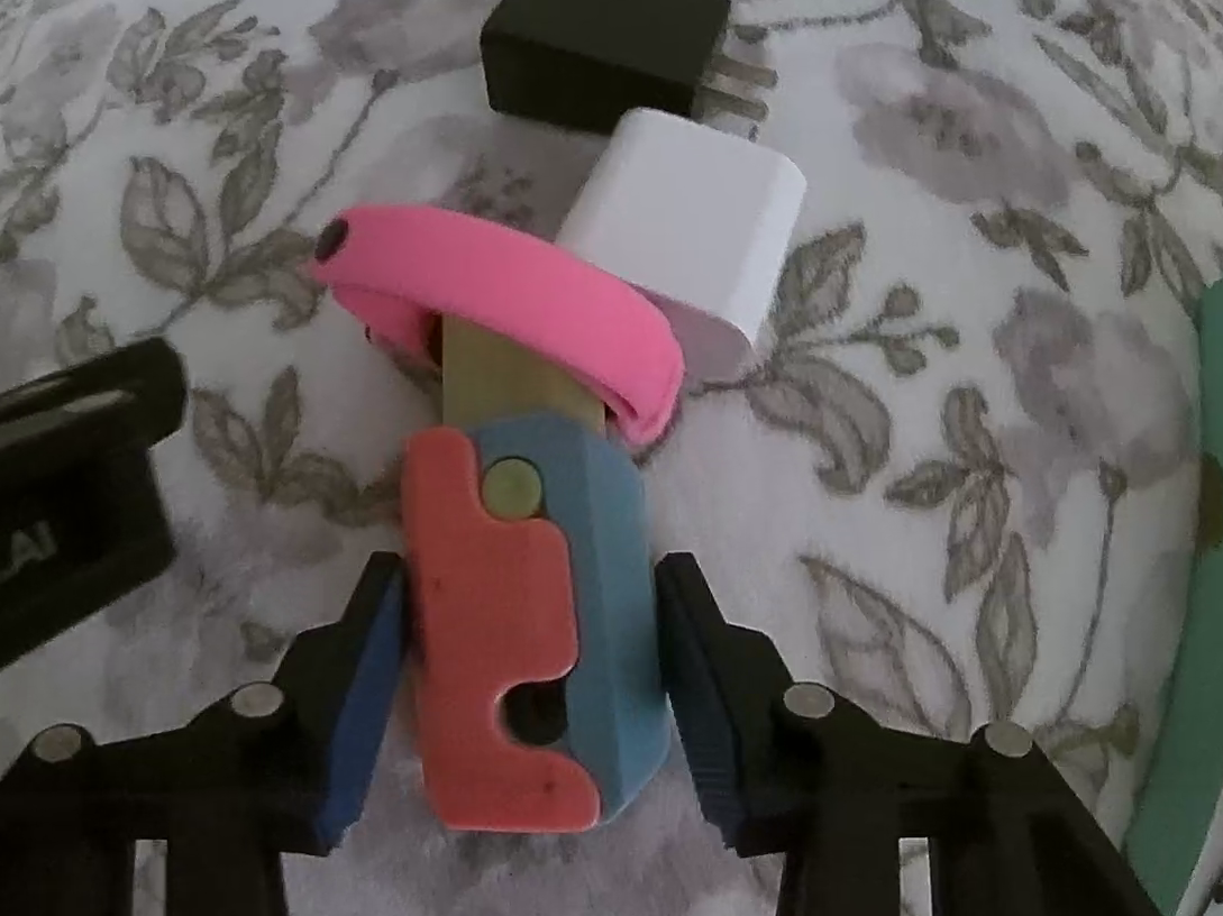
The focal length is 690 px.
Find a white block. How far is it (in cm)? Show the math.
Location: (690, 213)
Edge pixels: (575, 204), (776, 280)
Apparent span = √((776 - 575)² + (280 - 204)²) = 215 px
Physical span ≈ 4.0 cm
Distance from the camera = focal length × physical span / apparent span = 690 × 4.0 / 215 = 12.8 cm
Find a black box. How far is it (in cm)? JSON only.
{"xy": [590, 40], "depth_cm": 14.0}
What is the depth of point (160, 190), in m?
0.17
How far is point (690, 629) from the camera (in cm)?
9.2
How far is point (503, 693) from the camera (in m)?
0.10
